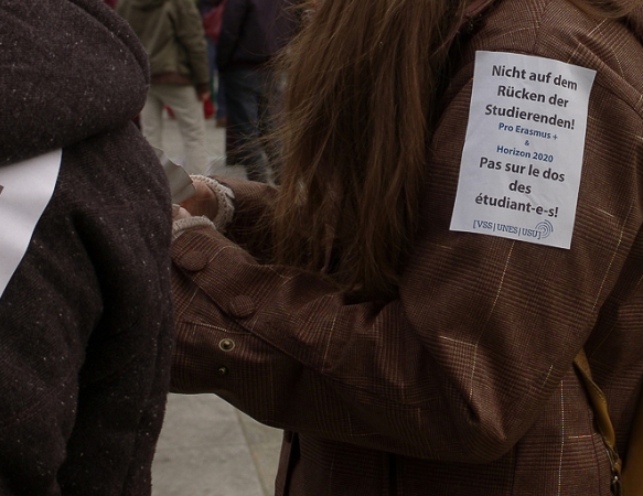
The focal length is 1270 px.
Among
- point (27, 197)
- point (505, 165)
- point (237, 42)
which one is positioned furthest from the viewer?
point (237, 42)

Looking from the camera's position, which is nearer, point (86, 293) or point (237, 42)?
point (86, 293)

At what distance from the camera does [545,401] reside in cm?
145

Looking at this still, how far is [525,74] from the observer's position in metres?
1.40

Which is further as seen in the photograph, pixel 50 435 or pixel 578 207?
pixel 578 207

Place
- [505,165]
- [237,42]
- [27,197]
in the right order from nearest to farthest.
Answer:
[27,197] < [505,165] < [237,42]

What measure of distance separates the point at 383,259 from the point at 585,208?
0.26 m

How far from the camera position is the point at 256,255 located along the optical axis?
1.89 meters

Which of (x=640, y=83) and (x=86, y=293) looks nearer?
(x=86, y=293)

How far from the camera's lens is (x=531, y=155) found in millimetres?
1393

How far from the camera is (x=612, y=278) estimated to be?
57.2 inches

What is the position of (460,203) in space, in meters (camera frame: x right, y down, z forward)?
(0.16, -0.05, 1.42)

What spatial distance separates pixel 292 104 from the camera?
1676 mm

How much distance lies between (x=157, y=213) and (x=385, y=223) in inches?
13.9

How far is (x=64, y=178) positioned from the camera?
3.80ft

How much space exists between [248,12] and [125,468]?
8857 mm

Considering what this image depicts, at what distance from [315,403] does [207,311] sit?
0.17 m

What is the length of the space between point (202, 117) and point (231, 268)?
27.5 feet

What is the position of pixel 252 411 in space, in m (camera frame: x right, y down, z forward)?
(-0.08, 0.20, 1.55)

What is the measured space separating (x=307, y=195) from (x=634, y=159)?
45 centimetres

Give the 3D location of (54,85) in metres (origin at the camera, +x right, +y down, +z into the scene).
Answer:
(-0.23, -0.14, 1.11)

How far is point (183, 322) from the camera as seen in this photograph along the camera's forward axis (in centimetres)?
155

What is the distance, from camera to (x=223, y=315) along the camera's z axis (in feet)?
5.11
